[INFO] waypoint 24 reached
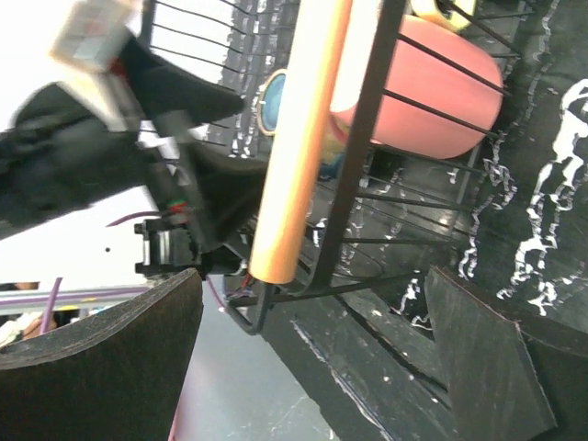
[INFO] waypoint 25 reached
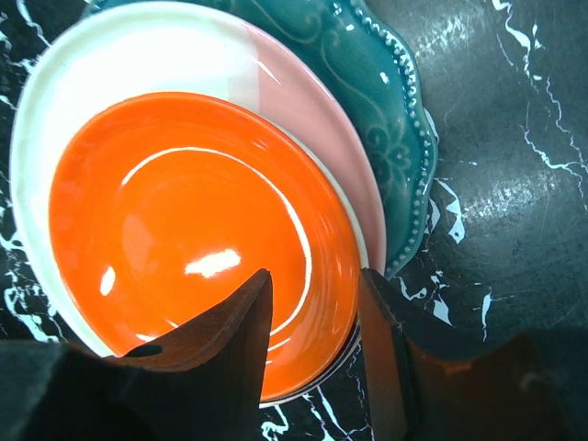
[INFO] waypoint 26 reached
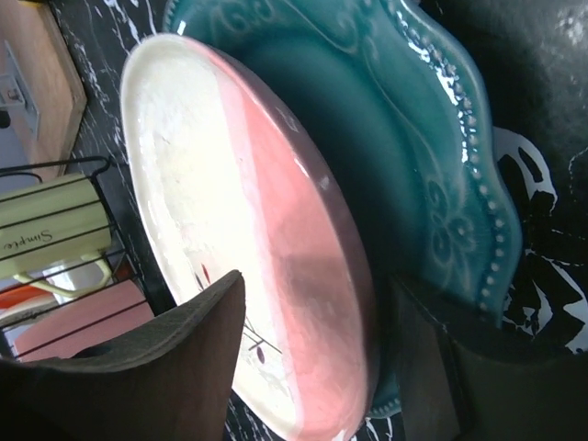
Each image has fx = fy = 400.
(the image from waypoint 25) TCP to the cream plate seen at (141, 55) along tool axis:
4 in.
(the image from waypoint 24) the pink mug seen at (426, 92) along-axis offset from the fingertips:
5 in.
